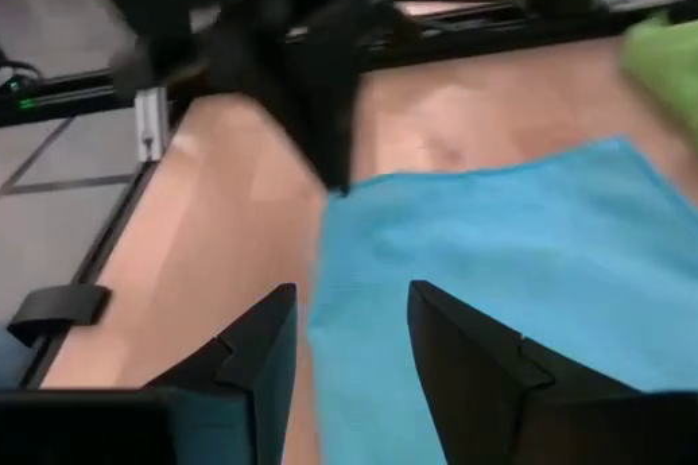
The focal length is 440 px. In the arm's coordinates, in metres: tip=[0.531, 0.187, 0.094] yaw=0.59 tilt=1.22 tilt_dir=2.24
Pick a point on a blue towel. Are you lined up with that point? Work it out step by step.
Blue towel: at (563, 240)
Where the gripper would land if lowered straight down: (389, 455)
Error right in the picture ≈ 0.107 m
Error up in the picture ≈ 0.099 m
Picture right, in the arm's axes = (cos(yaw), sin(yaw)) = (cos(0.59), sin(0.59)) = (0.831, 0.556)
Picture up, in the arm's axes = (-sin(yaw), cos(yaw)) = (-0.556, 0.831)
Move = error right * picture right + error up * picture up = 0.107 * (0.831, 0.556) + 0.099 * (-0.556, 0.831) = (0.034, 0.142) m
New position = tip + move = (0.531, 0.187) + (0.034, 0.142) = (0.565, 0.329) m
Length of the move = sqrt(0.034^2 + 0.142^2) = 0.146 m
Lined up (within 0.02 m)? 0.146 >= 0.02, so no
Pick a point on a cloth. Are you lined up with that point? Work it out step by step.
Cloth: at (679, 58)
Where the gripper would land if lowered straight down: (389, 455)
Error right in the picture ≈ 0.216 m
Error up in the picture ≈ 0.206 m
Picture right, in the arm's axes = (cos(yaw), sin(yaw)) = (cos(0.59), sin(0.59)) = (0.831, 0.556)
Picture up, in the arm's axes = (-sin(yaw), cos(yaw)) = (-0.556, 0.831)
Move = error right * picture right + error up * picture up = 0.216 * (0.831, 0.556) + 0.206 * (-0.556, 0.831) = (0.065, 0.291) m
New position = tip + move = (0.531, 0.187) + (0.065, 0.291) = (0.596, 0.478) m
Length of the move = sqrt(0.065^2 + 0.291^2) = 0.298 m
Lined up (within 0.02 m)? 0.298 >= 0.02, so no
